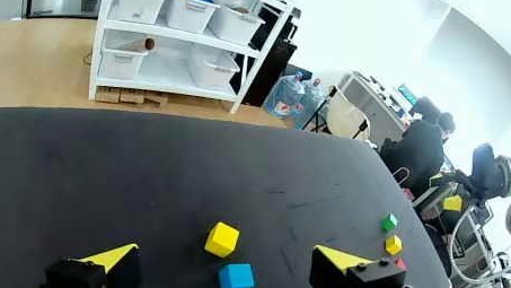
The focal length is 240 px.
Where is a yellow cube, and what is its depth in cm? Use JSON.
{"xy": [220, 244], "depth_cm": 27.2}
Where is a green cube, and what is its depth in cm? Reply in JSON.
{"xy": [390, 221], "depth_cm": 47.6}
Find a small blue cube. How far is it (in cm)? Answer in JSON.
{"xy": [235, 276], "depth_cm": 25.1}
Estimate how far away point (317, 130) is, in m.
1.96
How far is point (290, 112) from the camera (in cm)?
216.5
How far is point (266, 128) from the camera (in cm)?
55.6
